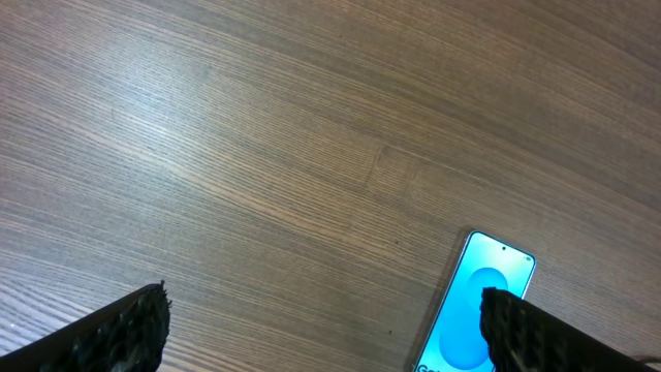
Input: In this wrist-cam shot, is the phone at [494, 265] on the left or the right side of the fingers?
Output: Right.
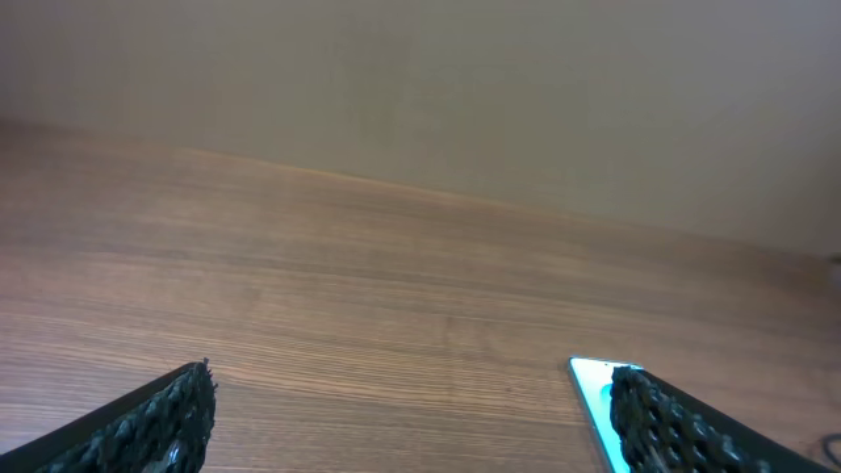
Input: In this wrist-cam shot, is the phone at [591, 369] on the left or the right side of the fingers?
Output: Right.
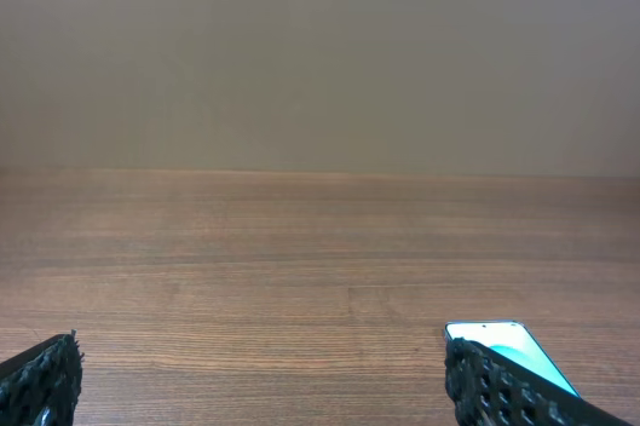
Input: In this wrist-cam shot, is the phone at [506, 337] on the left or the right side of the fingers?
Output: Right.
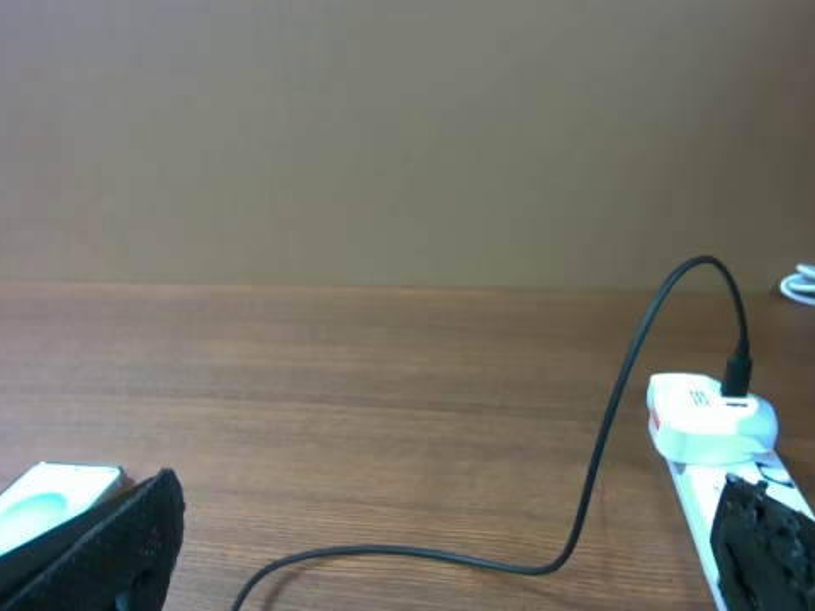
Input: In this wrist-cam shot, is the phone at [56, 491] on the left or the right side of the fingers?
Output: Left.
